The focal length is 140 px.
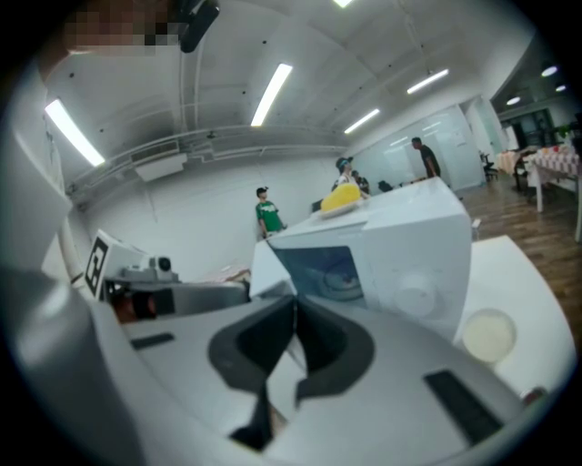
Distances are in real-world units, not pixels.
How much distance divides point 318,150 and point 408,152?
299.1 centimetres

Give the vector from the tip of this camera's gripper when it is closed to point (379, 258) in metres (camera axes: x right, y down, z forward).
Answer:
(0.096, -0.024, 0.020)

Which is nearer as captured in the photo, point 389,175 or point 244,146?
point 244,146

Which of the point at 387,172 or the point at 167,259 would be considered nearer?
the point at 167,259

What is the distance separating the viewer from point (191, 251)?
241.9cm

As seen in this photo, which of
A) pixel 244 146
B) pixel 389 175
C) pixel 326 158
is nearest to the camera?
pixel 244 146

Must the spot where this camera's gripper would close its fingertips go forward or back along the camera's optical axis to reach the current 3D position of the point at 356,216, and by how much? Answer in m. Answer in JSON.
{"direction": "forward", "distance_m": 0.101}

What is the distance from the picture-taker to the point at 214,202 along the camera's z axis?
2768mm

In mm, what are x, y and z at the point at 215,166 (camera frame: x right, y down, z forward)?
(-1875, -1516, 2843)

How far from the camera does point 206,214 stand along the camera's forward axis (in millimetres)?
2660

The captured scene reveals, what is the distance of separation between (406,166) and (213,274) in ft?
18.49

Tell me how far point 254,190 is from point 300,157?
2057 millimetres

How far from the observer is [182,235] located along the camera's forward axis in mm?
2358

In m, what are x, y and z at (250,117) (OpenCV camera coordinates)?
(-1.072, -2.783, 2.777)

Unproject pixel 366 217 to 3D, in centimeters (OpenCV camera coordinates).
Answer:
(9.8, -1.5, 16.9)

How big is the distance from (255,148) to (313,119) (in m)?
2.54

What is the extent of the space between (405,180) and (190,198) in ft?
19.84

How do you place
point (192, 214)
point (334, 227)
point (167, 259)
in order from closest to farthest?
point (167, 259) → point (334, 227) → point (192, 214)

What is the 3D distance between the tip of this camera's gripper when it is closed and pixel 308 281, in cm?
40.1

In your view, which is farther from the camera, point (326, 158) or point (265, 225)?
point (326, 158)

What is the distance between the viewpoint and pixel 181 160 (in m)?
2.04

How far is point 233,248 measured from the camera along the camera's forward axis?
2.87 meters

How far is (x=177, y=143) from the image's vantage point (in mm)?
1679

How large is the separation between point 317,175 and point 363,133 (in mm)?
2516

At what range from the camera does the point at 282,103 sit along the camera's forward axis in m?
2.67

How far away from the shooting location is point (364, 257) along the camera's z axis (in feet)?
0.57

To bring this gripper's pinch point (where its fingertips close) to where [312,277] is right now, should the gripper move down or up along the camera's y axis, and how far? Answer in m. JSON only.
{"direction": "down", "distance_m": 0.126}
